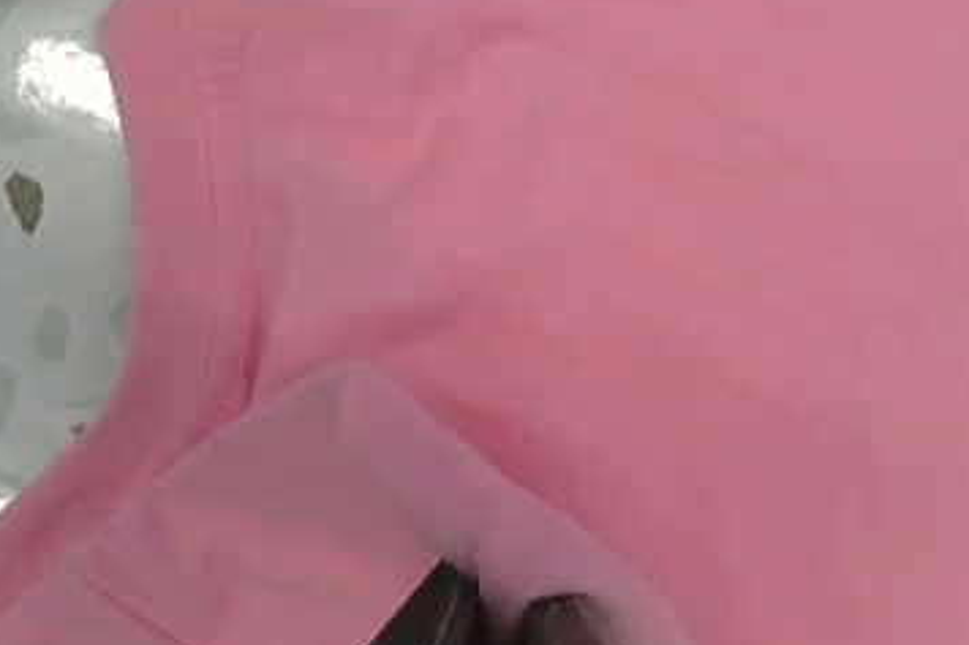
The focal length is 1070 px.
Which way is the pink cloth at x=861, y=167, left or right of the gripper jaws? right
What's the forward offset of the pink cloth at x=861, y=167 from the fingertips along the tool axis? It's 13.1 centimeters.
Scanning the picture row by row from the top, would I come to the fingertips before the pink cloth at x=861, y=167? No.
